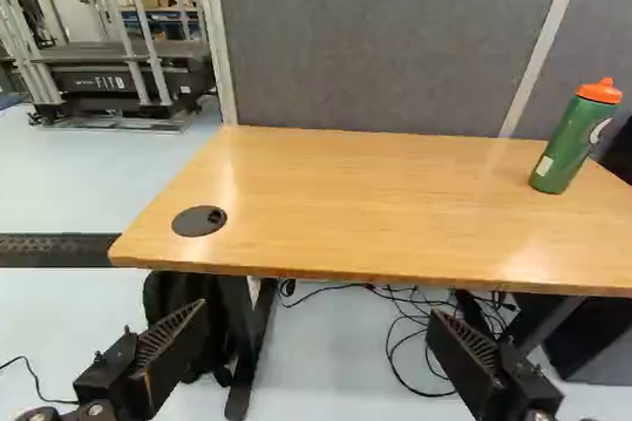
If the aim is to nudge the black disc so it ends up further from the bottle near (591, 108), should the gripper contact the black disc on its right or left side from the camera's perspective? right
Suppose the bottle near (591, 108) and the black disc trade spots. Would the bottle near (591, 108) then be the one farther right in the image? no
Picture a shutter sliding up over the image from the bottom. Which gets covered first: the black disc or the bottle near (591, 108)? the black disc
